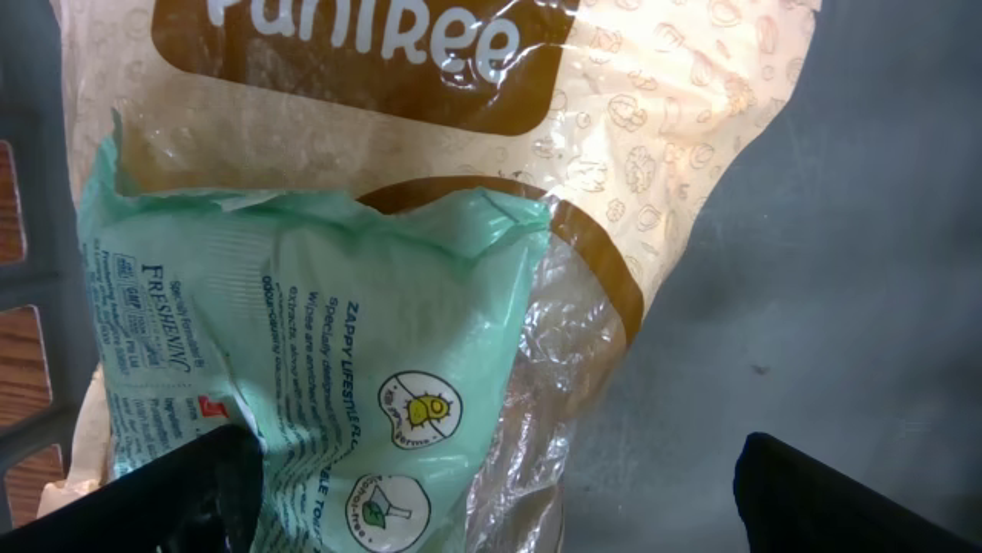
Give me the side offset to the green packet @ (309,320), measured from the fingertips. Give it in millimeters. 24 millimeters to the left, more or less.
